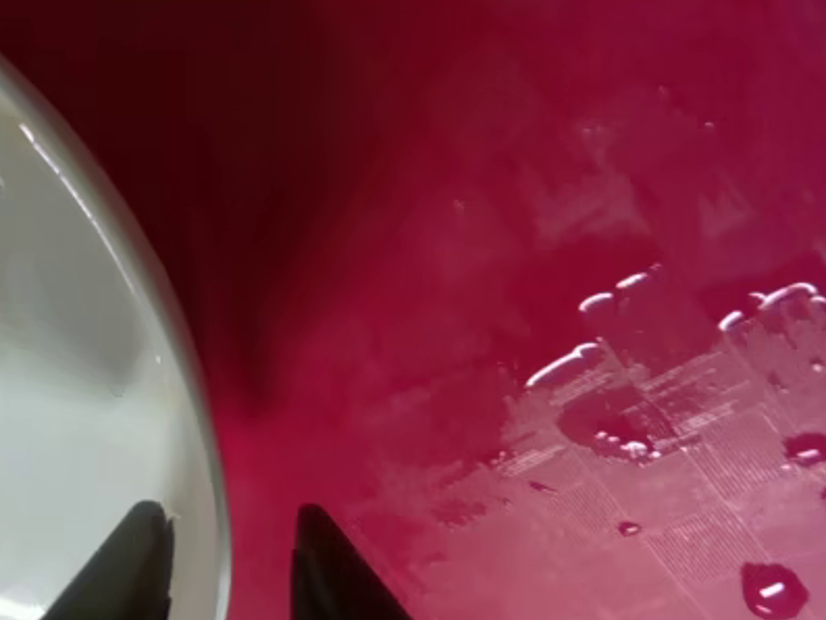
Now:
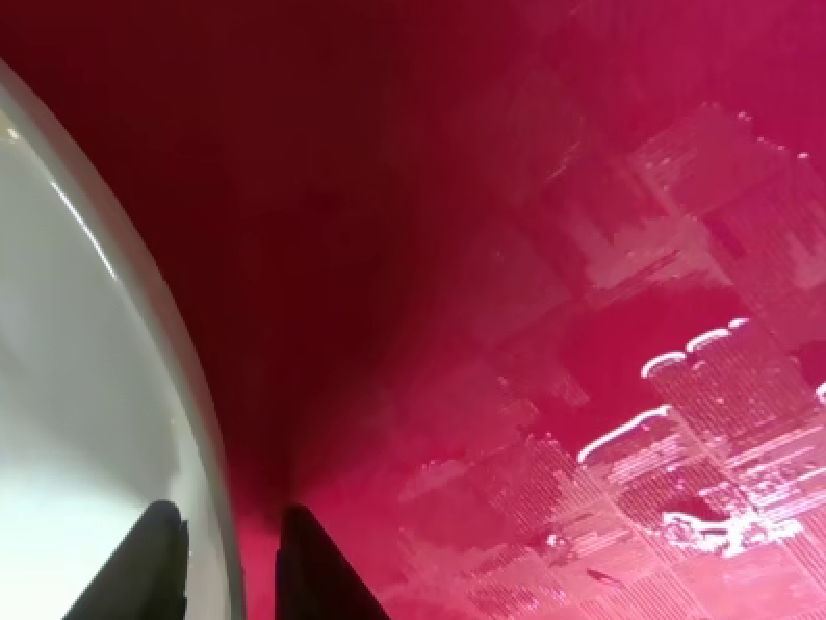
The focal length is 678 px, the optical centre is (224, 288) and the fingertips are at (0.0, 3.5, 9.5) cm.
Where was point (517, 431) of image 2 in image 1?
[472, 361]
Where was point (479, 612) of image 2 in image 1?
[438, 523]
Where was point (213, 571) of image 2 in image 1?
[202, 496]
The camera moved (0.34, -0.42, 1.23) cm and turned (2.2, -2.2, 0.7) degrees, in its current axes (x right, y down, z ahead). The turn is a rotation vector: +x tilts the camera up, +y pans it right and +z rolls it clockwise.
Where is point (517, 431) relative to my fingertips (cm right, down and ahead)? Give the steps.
Same point in image 1: (472, 361)
Lens distortion: small
Without the rotation = (472, 361) rotated by (-2.2, 2.2, -0.7) degrees = (504, 385)
Parallax in y = 385 − 431 = -46 px
Pixels from centre = 385 − 288 = 97 px
Depth = (focal length × move down − pixels from centre × move ahead) ÷ parallax = (678 × (-0.42) − 97 × 1.23) ÷ (-46) = (-284.76 − 119.31) ÷ (-46) = -404.07 ÷ (-46) = 8.8 cm
Right of the camera = (x − centre x) × depth ÷ focal length = (517 − 224) × 8.8 ÷ 678 = 3.8 cm
Down from the camera = (y − centre y) × depth ÷ focal length = (431 − 288) × 8.8 ÷ 678 = 1.9 cm
From the fingertips = (right, down, depth) − fingertips = (3.8, 1.9, 8.8) − (0.0, 3.5, 9.5) = (3.8, -1.6, -0.7) cm
Between the fingers? maybe
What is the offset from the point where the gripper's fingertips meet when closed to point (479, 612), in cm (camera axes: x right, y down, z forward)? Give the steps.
Same point in image 1: (438, 523)
Lens distortion: small
Without the rotation = (438, 523) rotated by (-2.2, 2.2, -0.7) degrees = (473, 553)
Parallax in y = 553 − 612 = -59 px
Pixels from centre = 553 − 288 = 265 px
Depth = (focal length × move down − pixels from centre × move ahead) ÷ parallax = (678 × (-0.42) − 265 × 1.23) ÷ (-59) = (-284.76 − 325.95) ÷ (-59) = -610.71 ÷ (-59) = 10.4 cm
Right of the camera = (x − centre x) × depth ÷ focal length = (479 − 224) × 10.4 ÷ 678 = 3.9 cm
Down from the camera = (y − centre y) × depth ÷ focal length = (612 − 288) × 10.4 ÷ 678 = 5.0 cm
From the fingertips = (right, down, depth) − fingertips = (3.9, 5.0, 10.4) − (0.0, 3.5, 9.5) = (3.9, 1.5, 0.9) cm
Between the fingers? maybe
